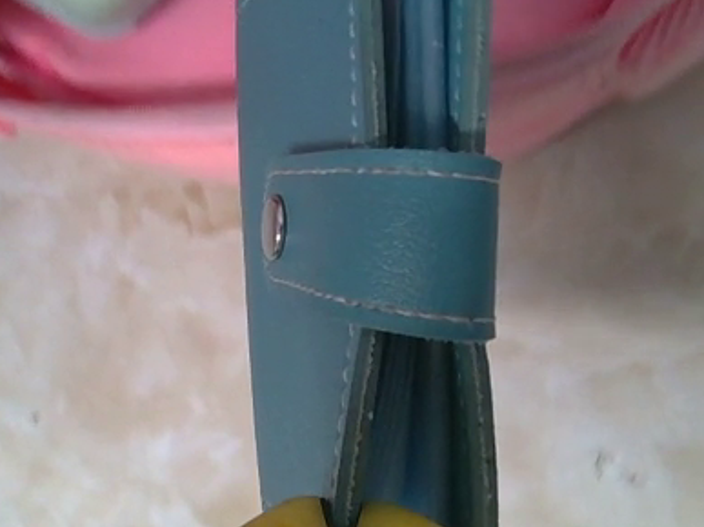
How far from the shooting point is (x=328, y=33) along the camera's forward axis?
0.305 feet

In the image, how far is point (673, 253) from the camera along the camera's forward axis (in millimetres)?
203

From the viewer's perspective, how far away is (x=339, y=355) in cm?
9.1

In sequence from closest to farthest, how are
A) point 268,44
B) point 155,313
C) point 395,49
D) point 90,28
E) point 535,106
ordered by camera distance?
1. point 395,49
2. point 268,44
3. point 535,106
4. point 90,28
5. point 155,313

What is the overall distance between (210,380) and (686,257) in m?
0.17

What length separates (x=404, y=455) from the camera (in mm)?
94

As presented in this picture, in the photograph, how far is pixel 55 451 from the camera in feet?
0.96

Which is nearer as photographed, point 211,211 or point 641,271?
point 641,271

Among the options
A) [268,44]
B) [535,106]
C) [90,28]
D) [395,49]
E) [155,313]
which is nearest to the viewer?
[395,49]

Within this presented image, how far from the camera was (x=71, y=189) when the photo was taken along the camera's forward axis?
12.05 inches

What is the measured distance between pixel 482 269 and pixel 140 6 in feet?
0.64

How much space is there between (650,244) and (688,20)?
2.40 inches

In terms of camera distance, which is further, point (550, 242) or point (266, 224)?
point (550, 242)

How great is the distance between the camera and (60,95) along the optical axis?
0.868ft

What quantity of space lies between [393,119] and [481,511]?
0.05 metres

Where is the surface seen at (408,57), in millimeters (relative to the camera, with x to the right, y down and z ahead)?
(7, -25, 88)

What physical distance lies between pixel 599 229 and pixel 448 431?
0.455 feet

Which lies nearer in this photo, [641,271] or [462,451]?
[462,451]

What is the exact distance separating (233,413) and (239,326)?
0.03 meters

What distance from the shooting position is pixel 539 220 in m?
0.22

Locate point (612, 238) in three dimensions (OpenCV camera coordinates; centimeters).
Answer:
(7.6, -0.7, 21.1)

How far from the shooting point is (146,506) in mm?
269

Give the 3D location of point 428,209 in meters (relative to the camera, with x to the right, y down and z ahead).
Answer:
(0.008, -0.006, 0.079)
